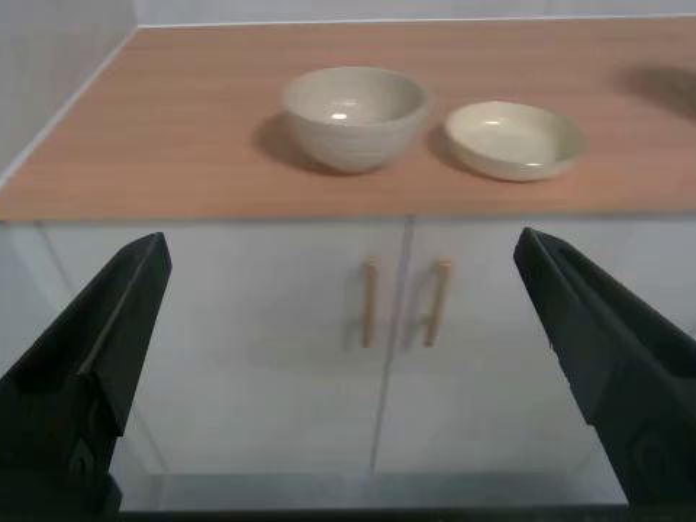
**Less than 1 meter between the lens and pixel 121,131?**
Yes.

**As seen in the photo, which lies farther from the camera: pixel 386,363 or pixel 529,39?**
Pixel 529,39.

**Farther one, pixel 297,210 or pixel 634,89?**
Pixel 634,89.

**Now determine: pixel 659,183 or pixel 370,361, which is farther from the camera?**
Pixel 370,361.

